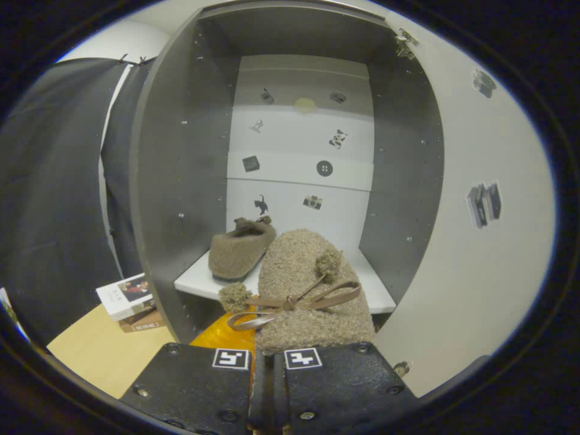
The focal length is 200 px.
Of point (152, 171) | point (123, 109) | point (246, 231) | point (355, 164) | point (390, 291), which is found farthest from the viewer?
point (123, 109)

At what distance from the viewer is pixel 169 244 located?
24.8 centimetres

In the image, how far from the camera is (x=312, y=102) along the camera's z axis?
16.26 inches

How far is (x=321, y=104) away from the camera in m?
0.413

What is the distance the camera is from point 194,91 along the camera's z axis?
24.1 cm

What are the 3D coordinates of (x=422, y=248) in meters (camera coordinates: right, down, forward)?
(0.178, 0.043, 0.218)

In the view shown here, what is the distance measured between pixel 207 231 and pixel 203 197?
82 mm

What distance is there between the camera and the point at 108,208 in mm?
668

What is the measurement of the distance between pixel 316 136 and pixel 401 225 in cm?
29.7

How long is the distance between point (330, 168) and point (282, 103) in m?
0.224

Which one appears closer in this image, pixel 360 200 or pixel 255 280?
pixel 255 280

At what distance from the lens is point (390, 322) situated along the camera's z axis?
236 mm

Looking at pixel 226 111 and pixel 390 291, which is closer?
pixel 390 291

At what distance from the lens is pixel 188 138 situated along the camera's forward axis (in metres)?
0.267

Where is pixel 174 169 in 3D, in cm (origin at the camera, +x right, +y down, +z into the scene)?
(-16.4, -8.3, 24.4)

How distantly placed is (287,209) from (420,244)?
31.9 centimetres

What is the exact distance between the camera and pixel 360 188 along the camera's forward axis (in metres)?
0.453

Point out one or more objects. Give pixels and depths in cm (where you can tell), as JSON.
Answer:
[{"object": "white shelf", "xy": [192, 281], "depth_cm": 26.4}, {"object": "cabinet door", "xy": [476, 272]}, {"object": "brown ribbon bow", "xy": [295, 302]}, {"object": "shoe cabinet", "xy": [174, 181], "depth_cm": 24.9}]
